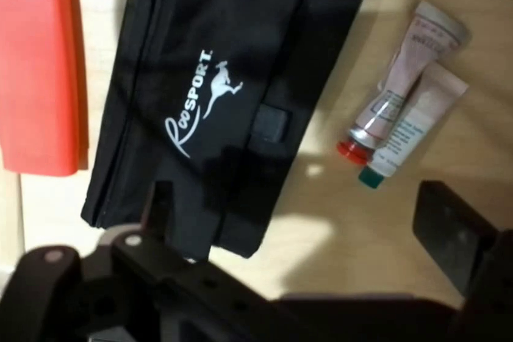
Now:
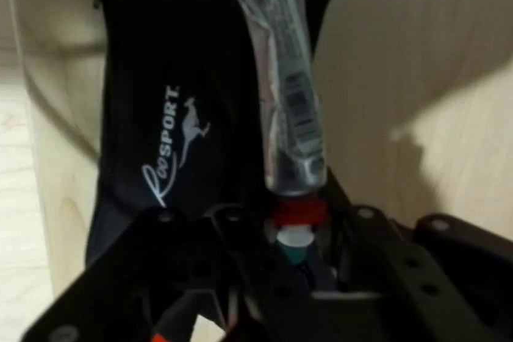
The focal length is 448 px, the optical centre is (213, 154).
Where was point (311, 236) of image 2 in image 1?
moved
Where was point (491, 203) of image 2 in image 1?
out of view
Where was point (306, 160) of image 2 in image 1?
moved
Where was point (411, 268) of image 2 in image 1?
on the gripper
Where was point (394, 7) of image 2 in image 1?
out of view
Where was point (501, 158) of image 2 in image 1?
out of view
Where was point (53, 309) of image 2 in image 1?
on the gripper
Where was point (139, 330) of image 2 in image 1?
on the gripper
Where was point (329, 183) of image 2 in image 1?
on the gripper
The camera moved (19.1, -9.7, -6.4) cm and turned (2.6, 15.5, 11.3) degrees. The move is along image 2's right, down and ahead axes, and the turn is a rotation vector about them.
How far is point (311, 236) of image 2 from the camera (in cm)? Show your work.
In image 1: it moved, so can't triangulate
Estimated depth ≈ 14.1 cm
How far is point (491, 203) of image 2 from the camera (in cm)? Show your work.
In image 1: out of view, so can't triangulate
Estimated depth ≈ 31.0 cm
